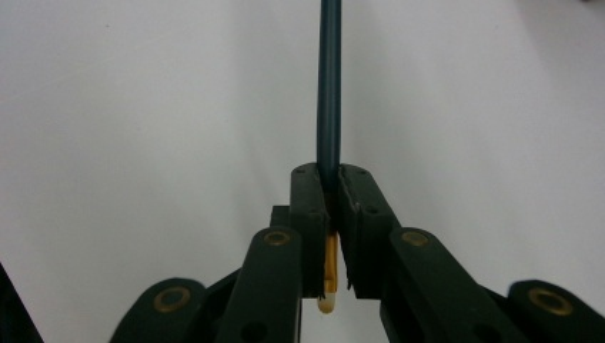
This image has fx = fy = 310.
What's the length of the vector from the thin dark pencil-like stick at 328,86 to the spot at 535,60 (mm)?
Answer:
155
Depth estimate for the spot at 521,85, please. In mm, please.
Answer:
169
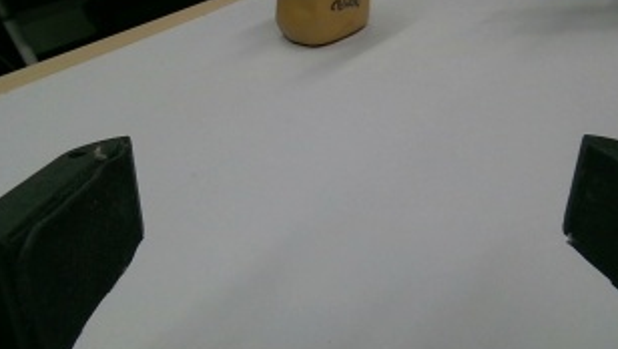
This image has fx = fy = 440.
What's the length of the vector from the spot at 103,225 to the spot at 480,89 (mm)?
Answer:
271
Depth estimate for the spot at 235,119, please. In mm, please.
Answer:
297
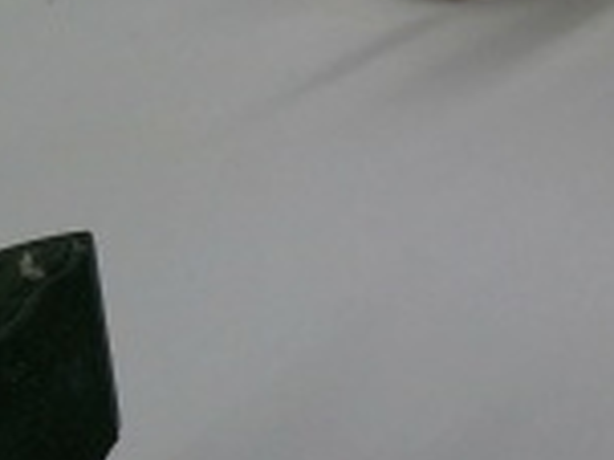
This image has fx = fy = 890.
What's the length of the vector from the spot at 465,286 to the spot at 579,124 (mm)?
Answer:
70
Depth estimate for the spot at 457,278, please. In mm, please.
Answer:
208
